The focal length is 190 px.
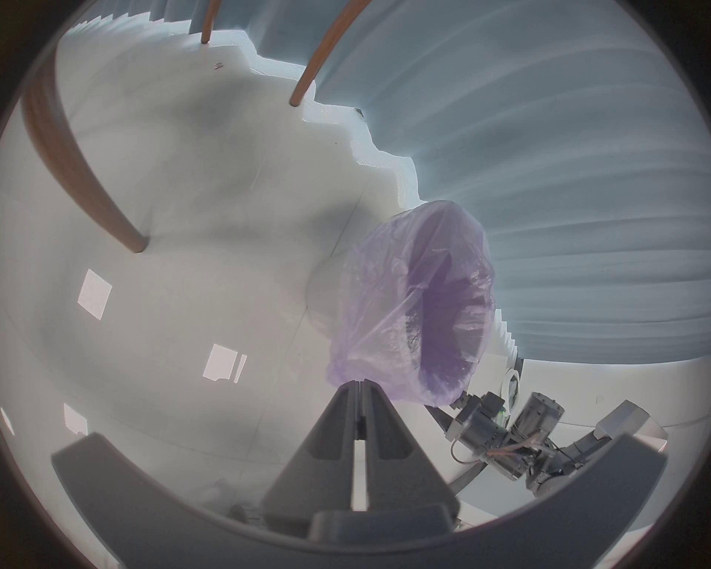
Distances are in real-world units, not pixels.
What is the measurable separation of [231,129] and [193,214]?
18.5 cm

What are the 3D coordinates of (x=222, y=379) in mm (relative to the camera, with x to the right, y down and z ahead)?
(-216, 156, 259)

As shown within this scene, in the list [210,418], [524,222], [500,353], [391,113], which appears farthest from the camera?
[500,353]

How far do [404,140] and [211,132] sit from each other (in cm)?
42.1

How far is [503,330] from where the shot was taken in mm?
1106

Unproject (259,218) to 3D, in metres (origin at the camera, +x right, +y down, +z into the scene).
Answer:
(-0.164, -0.117, 0.304)

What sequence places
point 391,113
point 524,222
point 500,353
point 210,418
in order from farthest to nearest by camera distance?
point 500,353 > point 524,222 > point 391,113 > point 210,418

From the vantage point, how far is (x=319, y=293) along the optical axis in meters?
0.343

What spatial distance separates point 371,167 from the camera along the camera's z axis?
46.3 cm

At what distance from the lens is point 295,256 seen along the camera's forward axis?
34.3cm

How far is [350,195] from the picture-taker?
1.373 ft

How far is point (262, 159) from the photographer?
302 millimetres

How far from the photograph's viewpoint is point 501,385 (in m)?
1.239

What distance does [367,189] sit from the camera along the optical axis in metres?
0.451

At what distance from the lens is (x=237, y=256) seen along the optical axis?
0.283 metres

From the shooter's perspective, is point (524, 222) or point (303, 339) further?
point (524, 222)

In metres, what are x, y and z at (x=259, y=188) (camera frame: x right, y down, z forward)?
(-0.170, -0.173, 0.301)

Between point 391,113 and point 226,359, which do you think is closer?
point 226,359

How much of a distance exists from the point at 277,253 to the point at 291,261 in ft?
0.095

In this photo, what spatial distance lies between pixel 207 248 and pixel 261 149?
0.705 feet

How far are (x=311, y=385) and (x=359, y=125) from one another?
660mm

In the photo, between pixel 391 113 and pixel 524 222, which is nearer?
pixel 391 113

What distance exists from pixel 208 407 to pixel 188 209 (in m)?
0.329
